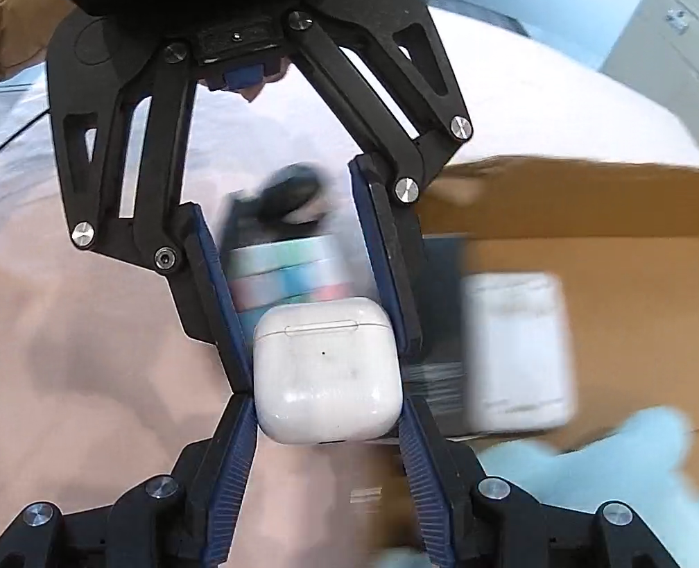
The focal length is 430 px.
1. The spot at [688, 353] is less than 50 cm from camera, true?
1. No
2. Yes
2. Yes
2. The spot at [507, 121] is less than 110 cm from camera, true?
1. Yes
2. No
1. Yes
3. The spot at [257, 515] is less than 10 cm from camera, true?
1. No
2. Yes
1. No
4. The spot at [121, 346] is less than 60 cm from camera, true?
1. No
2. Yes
2. Yes
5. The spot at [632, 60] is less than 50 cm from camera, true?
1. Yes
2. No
2. No
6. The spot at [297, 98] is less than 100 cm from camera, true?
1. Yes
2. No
1. Yes
